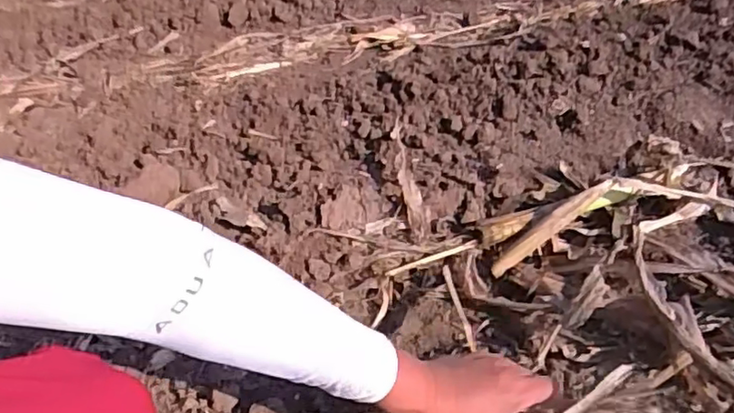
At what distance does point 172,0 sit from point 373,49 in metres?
0.640

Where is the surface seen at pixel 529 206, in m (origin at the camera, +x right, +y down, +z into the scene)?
(0.226, -0.001, 0.861)

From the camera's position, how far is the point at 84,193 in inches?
12.91

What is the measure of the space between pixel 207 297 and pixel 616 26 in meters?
1.217

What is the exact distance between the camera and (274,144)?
105.0cm

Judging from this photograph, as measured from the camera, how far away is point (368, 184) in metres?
0.909

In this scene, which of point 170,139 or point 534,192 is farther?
point 170,139

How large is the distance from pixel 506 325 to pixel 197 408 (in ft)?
1.207

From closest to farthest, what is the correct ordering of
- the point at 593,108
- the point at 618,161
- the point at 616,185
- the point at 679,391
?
the point at 679,391 < the point at 616,185 < the point at 618,161 < the point at 593,108

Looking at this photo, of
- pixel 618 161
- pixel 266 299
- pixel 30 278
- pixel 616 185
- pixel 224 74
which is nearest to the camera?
pixel 30 278

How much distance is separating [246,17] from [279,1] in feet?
0.307

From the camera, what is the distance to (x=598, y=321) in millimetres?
708

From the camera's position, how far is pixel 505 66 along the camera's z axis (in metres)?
1.186

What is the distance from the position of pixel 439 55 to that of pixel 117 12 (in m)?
0.866

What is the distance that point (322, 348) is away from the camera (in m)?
0.416

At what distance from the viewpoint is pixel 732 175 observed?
950 mm

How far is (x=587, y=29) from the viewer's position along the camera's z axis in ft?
4.285

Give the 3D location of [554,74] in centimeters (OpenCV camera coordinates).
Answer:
(34.0, -24.0, 112.8)

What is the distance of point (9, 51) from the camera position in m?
1.541

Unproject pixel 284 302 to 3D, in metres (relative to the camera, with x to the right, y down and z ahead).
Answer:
(-0.054, 0.062, 0.404)

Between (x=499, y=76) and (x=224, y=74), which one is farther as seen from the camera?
(x=224, y=74)

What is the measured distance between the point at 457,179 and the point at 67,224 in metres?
0.667

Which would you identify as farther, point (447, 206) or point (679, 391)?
point (447, 206)
